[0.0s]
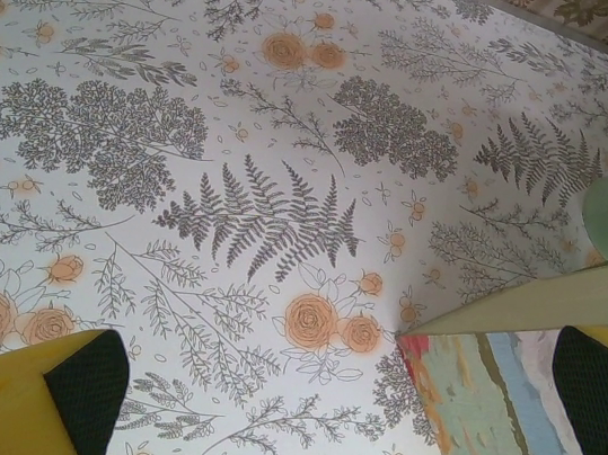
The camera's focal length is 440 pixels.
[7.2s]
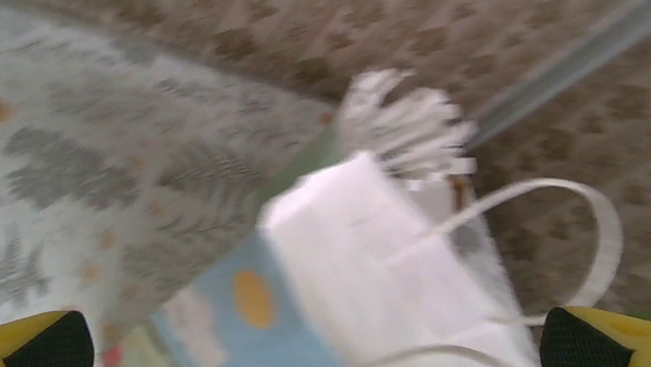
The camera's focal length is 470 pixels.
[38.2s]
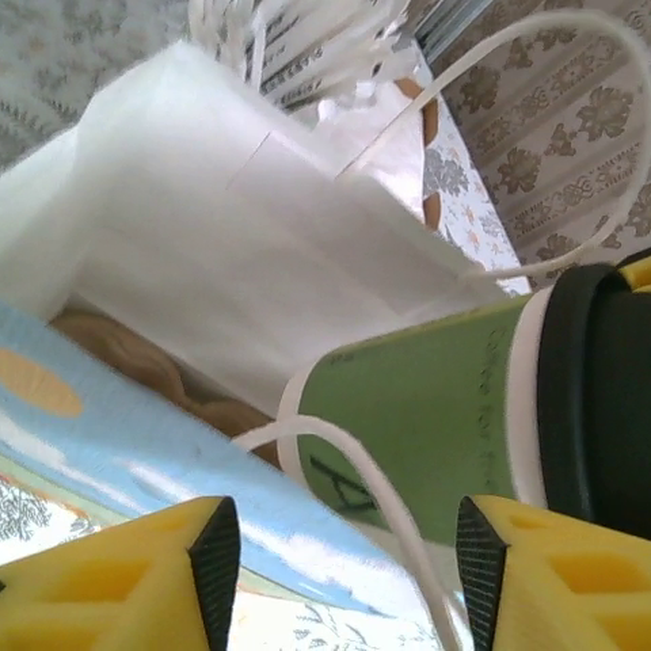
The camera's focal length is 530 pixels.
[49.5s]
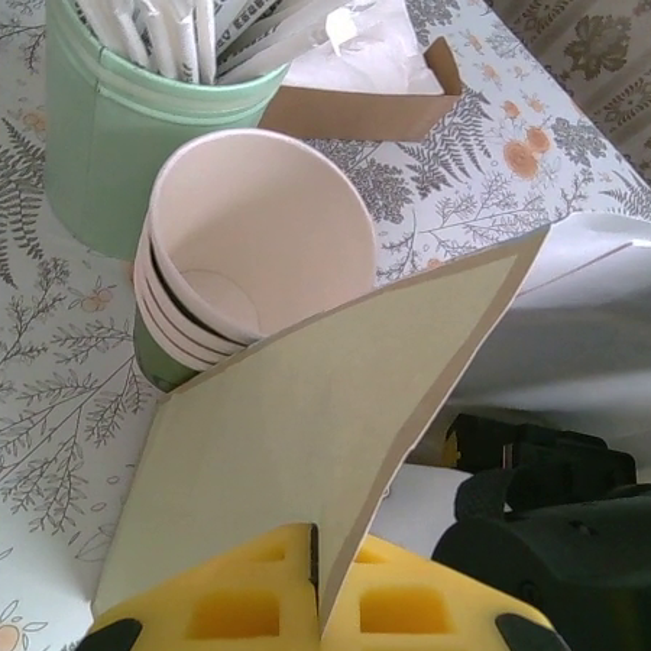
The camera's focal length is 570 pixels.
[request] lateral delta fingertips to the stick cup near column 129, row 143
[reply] 3 inches left
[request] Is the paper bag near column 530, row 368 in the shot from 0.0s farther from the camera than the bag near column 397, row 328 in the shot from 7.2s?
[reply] No
